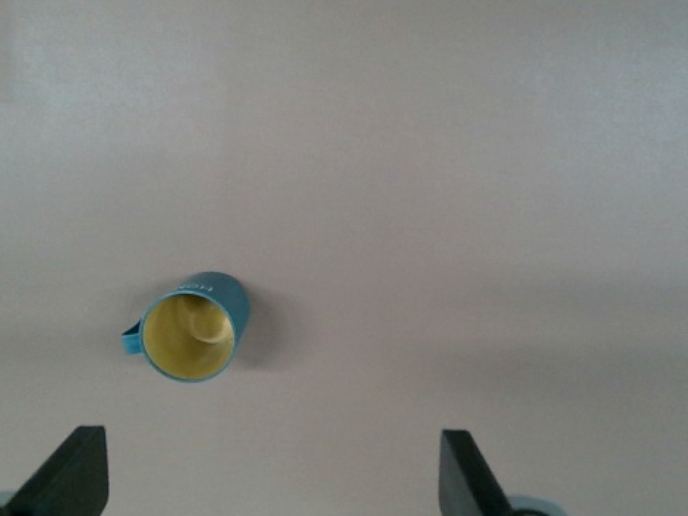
1. Which way, and how far, should the hand shift sideways to be centered on the cup?
A: left by 113 mm B: right by 113 mm
A: left by 113 mm
2. Is the cup still farther away than 300 mm along the line the tool tip is pointing?
A: Yes B: No
A: Yes
